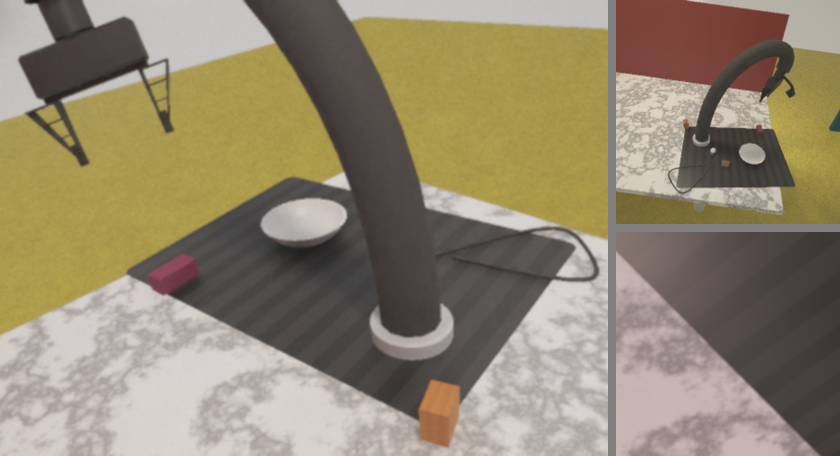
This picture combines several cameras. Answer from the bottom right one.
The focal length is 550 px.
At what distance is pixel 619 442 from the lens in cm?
40.1

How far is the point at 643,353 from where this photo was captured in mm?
359

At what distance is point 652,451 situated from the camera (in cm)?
41.9

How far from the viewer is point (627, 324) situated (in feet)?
1.117

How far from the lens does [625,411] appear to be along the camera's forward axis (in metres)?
0.385
